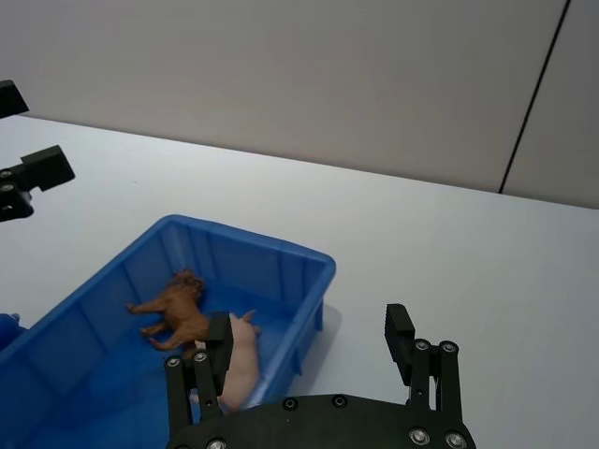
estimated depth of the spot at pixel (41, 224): 48 cm
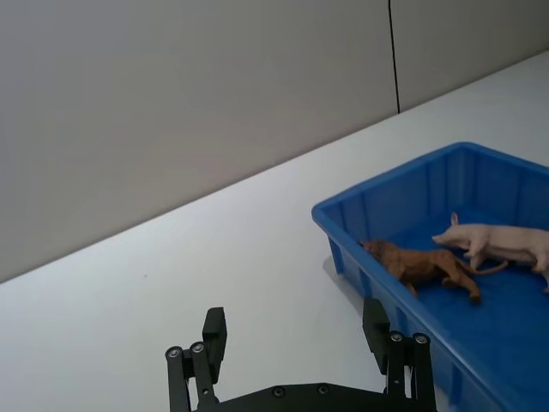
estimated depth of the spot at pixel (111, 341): 32 cm
